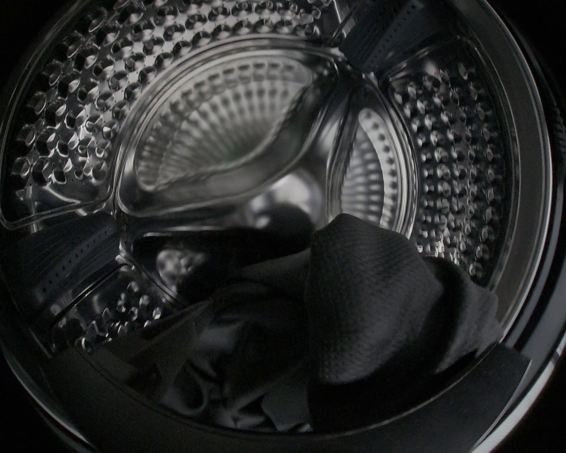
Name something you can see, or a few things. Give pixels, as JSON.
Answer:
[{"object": "drum", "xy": [236, 119]}]

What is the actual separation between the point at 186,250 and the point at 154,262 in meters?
0.065

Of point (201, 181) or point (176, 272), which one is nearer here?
point (201, 181)

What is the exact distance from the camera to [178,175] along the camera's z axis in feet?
0.535

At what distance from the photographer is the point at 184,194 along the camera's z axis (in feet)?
0.544

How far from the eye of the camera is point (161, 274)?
19.2 cm

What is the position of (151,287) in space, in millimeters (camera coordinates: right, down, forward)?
(-197, 92, 177)

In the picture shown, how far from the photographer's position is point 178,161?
16.1cm

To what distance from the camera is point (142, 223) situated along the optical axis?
6.58 inches

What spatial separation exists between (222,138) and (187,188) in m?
0.073

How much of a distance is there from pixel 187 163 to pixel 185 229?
0.273 ft

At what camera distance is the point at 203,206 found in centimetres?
16.4

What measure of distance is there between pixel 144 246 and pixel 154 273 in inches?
1.76

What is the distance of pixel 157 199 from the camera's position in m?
0.166

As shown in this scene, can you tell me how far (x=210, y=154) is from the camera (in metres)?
0.158

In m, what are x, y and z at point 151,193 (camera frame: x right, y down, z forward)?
(-0.176, -0.044, 0.164)
